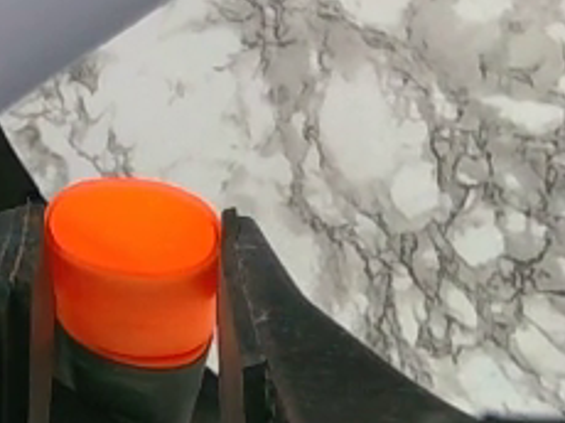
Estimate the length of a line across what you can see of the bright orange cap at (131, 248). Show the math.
Actual size ≈ 2.9 cm
Edge pixels: (125, 363), (135, 181)
Size in the image = √((135 - 125)² + (363 - 181)²) = 182 px
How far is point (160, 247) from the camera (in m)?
0.137
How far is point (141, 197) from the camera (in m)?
0.146
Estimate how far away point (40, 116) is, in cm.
63.8
